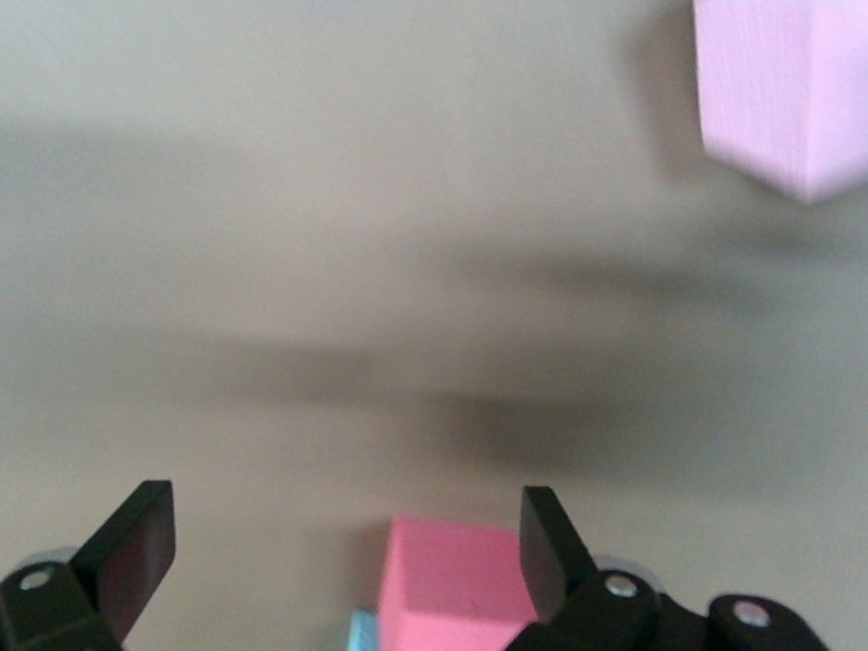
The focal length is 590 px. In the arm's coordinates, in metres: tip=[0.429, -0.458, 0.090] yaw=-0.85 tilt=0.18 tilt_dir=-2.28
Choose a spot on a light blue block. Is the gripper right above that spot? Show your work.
Light blue block: at (369, 619)
Spot straight below the gripper: (355, 376)
Error right in the picture ≈ 0.003 m
Error up in the picture ≈ -0.129 m
Picture right, in the arm's axes = (cos(yaw), sin(yaw)) = (cos(-0.85), sin(-0.85)) = (0.660, -0.751)
Picture up, in the arm's axes = (-sin(yaw), cos(yaw)) = (0.751, 0.660)
Move = error right × picture right + error up × picture up = 0.003 × (0.660, -0.751) + (-0.129) × (0.751, 0.660) = (-0.095, -0.087) m
New position = tip + move = (0.429, -0.458) + (-0.095, -0.087) = (0.334, -0.545) m
Distance to move = √((-0.095)² + (-0.087)²) = 0.129 m
Lined up (within 0.02 m)? 0.129 ≥ 0.02, so no
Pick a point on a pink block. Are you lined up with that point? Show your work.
Pink block: at (781, 8)
Spot straight below the gripper: (355, 376)
Error right in the picture ≈ 0.135 m
Error up in the picture ≈ 0.137 m
Picture right, in the arm's axes = (cos(yaw), sin(yaw)) = (cos(-0.85), sin(-0.85)) = (0.660, -0.751)
Picture up, in the arm's axes = (-sin(yaw), cos(yaw)) = (0.751, 0.660)
Move = error right × picture right + error up × picture up = 0.135 × (0.660, -0.751) + 0.137 × (0.751, 0.660) = (0.192, -0.011) m
New position = tip + move = (0.429, -0.458) + (0.192, -0.011) = (0.621, -0.469) m
Distance to move = √(0.192² + (-0.011)²) = 0.192 m
Lined up (within 0.02 m)? 0.192 ≥ 0.02, so no
